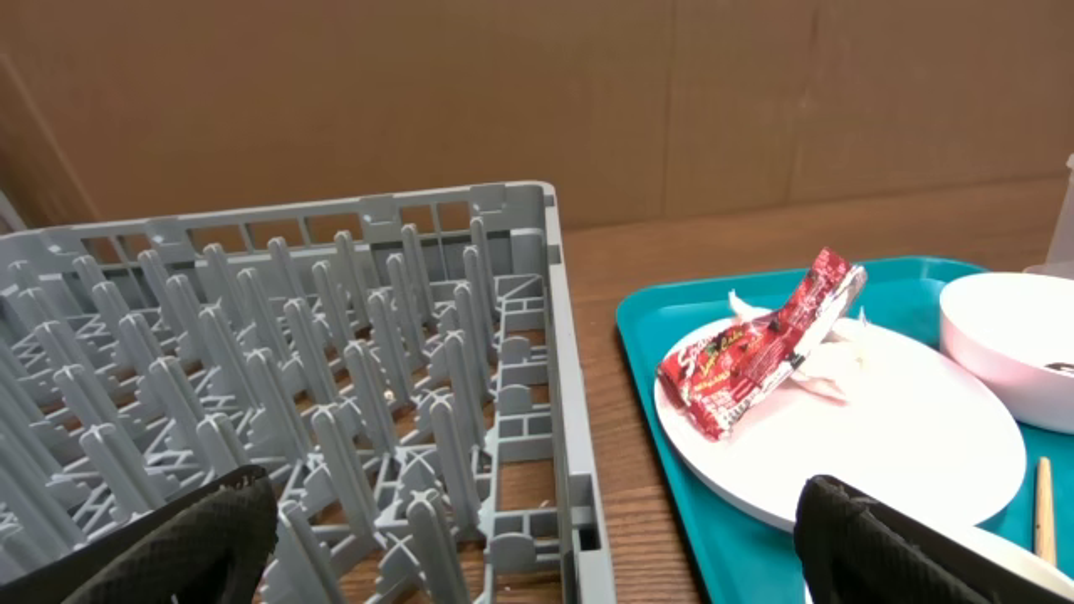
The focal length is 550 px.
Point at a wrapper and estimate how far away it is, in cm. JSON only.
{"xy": [764, 343], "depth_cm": 32.3}
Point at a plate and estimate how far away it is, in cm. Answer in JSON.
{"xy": [873, 438], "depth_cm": 30.4}
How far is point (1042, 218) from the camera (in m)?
0.538
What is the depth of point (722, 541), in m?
0.265
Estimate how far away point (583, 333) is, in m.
0.439
